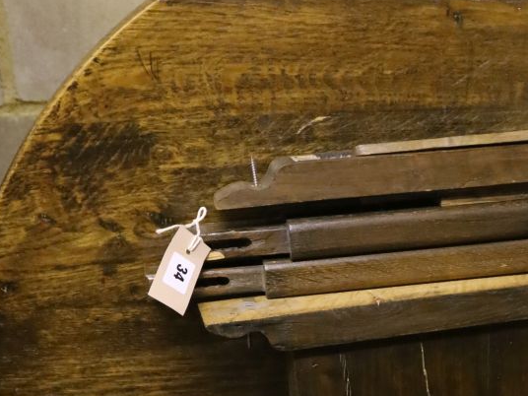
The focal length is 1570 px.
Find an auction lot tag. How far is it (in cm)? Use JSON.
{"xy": [179, 271], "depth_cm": 152.0}
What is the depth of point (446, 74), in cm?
160.0
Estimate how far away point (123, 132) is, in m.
1.534
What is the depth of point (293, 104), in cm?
156.7
